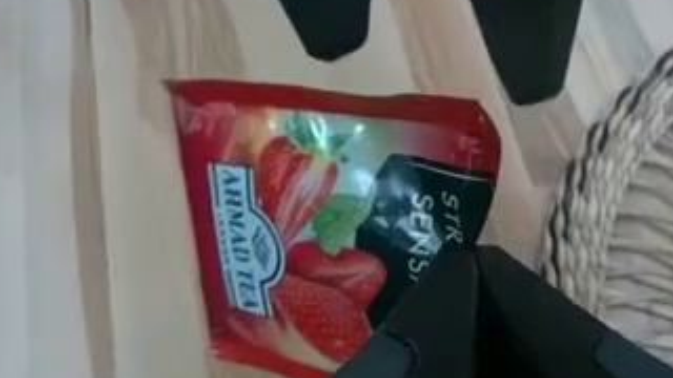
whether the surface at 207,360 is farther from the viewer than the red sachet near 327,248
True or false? True.
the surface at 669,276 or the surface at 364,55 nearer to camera The surface at 669,276.
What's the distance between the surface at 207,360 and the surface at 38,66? Approximately 20.5cm.
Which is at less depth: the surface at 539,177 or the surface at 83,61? The surface at 539,177.
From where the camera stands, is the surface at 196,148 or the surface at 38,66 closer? The surface at 196,148.
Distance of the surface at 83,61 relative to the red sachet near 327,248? Approximately 33.7cm.
